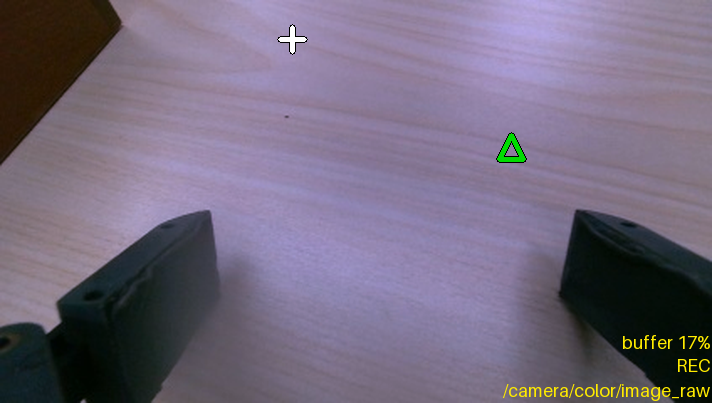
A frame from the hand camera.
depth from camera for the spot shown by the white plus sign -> 0.141m
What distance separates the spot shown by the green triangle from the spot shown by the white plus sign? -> 0.090m
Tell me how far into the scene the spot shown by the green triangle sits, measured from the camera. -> 0.119m
